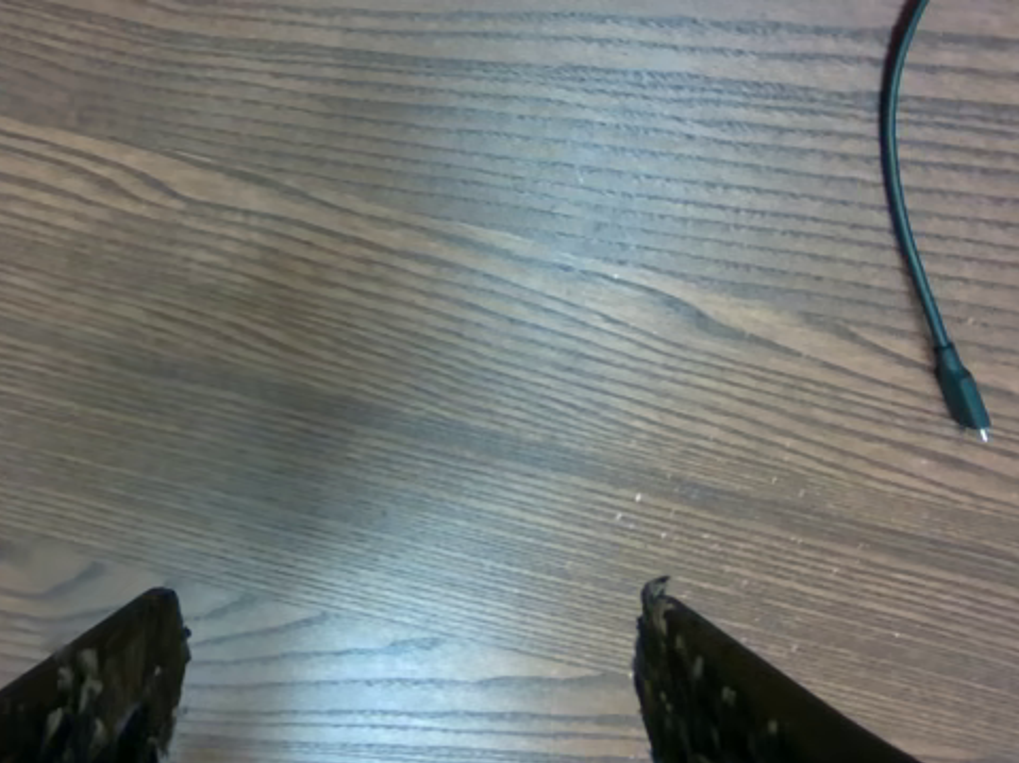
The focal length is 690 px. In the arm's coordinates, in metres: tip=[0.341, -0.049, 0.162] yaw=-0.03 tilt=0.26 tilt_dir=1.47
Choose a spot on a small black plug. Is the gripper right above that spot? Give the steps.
Small black plug: at (960, 392)
Where the gripper would land: (405, 384)
Error right in the image ≈ 0.211 m
Error up in the image ≈ 0.000 m
Image right, in the arm's axes = (cos(yaw), sin(yaw)) = (cos(-0.03), sin(-0.03)) = (1.000, -0.030)
Image up, in the arm's axes = (-sin(yaw), cos(yaw)) = (0.030, 1.000)
Move = error right · image right + error up · image up = 0.211 · (1.000, -0.030) + 0.000 · (0.030, 1.000) = (0.211, -0.006) m
Target = tip + move = (0.341, -0.049) + (0.211, -0.006) = (0.552, -0.055) m
Distance to move = √(0.211² + (-0.006)²) = 0.211 m
Lined up (within 0.02 m)? 0.211 ≥ 0.02, so no
